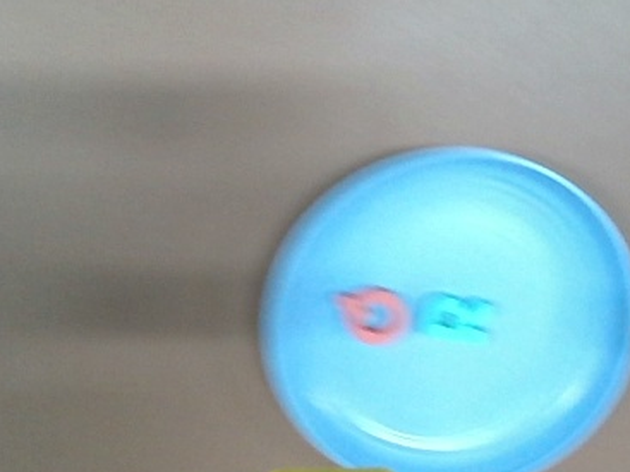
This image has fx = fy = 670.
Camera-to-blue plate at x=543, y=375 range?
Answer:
0.364 m.
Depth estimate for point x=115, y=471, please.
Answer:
0.402 m or so.
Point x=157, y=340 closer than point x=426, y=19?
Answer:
no
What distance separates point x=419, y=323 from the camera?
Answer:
About 0.359 m from the camera.
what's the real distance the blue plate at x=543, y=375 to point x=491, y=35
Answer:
Somewhere around 0.187 m.
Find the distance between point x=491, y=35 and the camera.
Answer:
Point x=491, y=35 sits about 0.327 m away.
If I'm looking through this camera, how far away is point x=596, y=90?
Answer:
Looks like 0.331 m.
